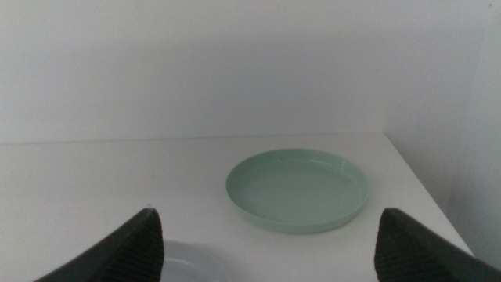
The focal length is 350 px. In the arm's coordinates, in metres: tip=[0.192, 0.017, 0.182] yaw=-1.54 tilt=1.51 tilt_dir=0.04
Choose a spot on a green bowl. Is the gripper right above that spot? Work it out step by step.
Green bowl: at (297, 188)
Where the gripper would land: below the image
Gap right in the image: about 0.054 m
Gap up in the image: about 0.329 m
Image right, in the arm's axes = (cos(yaw), sin(yaw)) = (cos(-1.54), sin(-1.54)) = (0.031, -1.000)
Image up, in the arm's axes = (-sin(yaw), cos(yaw)) = (1.000, 0.031)
Move = gap right * image right + gap up * image up = 0.054 * (0.031, -1.000) + 0.329 * (1.000, 0.031) = (0.331, -0.044) m
Target = tip + move = (0.192, 0.017) + (0.331, -0.044) = (0.523, -0.027) m
Length of the move = sqrt(0.331^2 + (-0.044)^2) = 0.334 m
Lined up (within 0.02 m)? 0.334 >= 0.02, so no
